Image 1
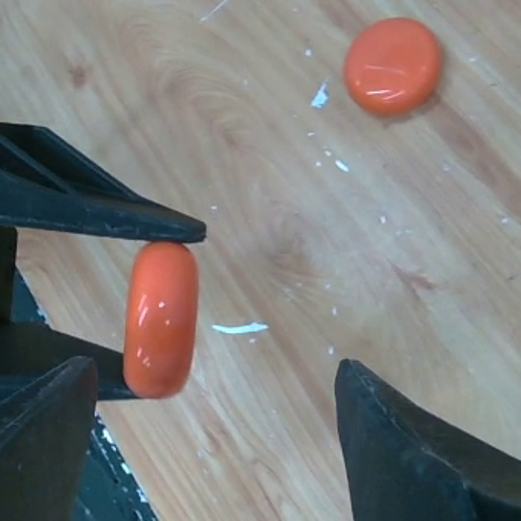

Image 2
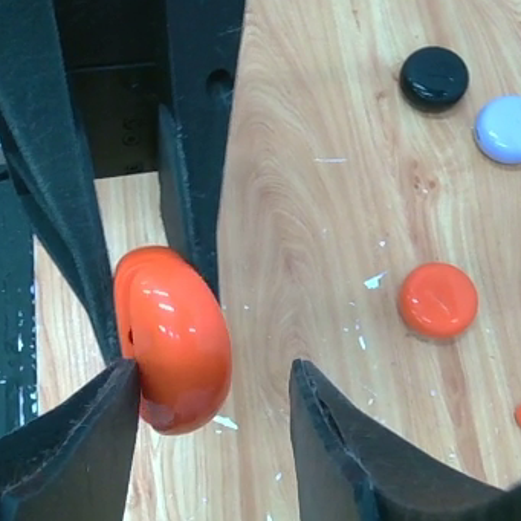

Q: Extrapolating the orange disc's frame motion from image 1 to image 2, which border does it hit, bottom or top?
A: bottom
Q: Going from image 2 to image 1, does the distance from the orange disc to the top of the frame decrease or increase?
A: decrease
